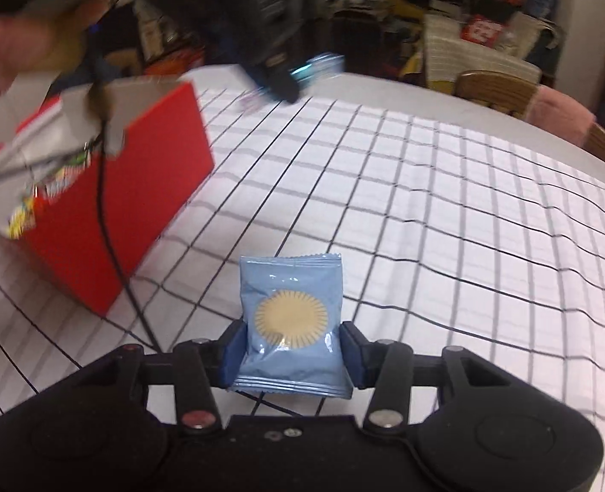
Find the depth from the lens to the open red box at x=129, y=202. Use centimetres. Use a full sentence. The open red box at x=129, y=202 appears at a camera distance of 23.0 cm.
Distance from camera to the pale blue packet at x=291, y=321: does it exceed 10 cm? yes
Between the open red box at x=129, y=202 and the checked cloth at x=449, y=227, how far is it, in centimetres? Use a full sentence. The direct distance between the checked cloth at x=449, y=227 and the open red box at x=129, y=202 works out to 28.3 cm.
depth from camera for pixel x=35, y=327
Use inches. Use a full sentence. From the lens, pixel x=35, y=327 is about 8.5 in away.
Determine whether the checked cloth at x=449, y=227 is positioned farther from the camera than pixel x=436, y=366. yes
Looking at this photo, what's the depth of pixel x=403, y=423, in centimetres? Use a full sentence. Pixel x=403, y=423 appears at a camera distance of 5.5 cm.
